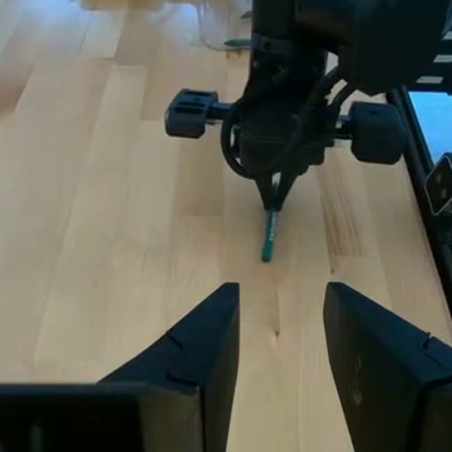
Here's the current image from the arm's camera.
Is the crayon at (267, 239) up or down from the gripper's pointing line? The gripper should go down.
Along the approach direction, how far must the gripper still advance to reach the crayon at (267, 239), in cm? Estimated 25.3 cm.
